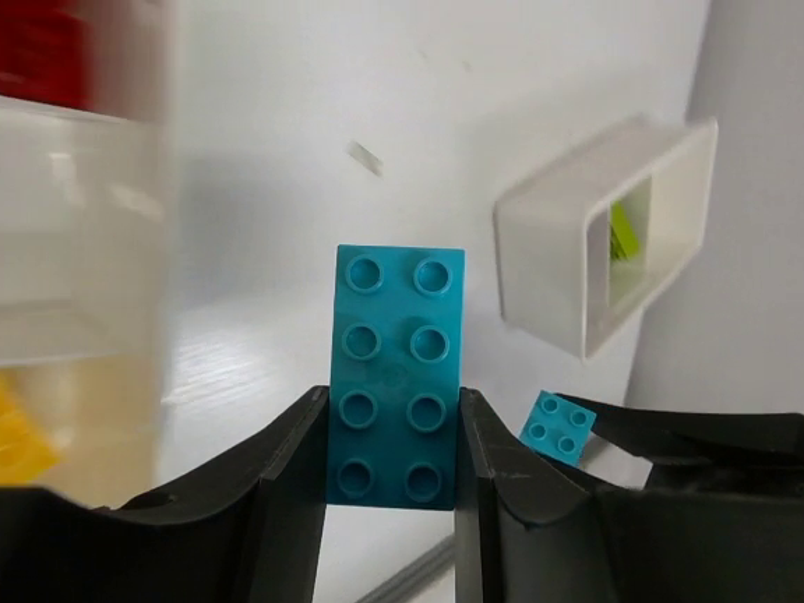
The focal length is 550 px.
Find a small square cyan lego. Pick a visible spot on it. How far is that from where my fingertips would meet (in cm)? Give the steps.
Where the fingertips would meet: at (383, 401), depth ≈ 14.9 cm
Small square cyan lego: at (556, 429), depth ≈ 29.0 cm
Ahead = object depth - fingertip depth = 29.0 - 14.9 = 14.1 cm
Right of the fingertips ≈ 8.5 cm
Down from the fingertips ≈ 3.1 cm
Distance = √(ahead² + right² + down²) = √(14.1² + 8.5² + 3.1²) = 16.8 cm
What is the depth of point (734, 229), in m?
0.759
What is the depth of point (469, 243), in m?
0.462
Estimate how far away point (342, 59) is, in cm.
32.3
